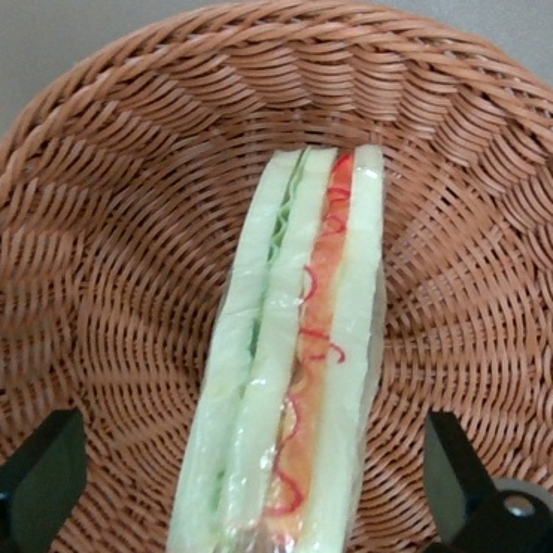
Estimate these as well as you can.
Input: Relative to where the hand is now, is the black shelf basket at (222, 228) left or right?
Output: not in frame
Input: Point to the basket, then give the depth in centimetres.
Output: (76, 272), 27.0 centimeters
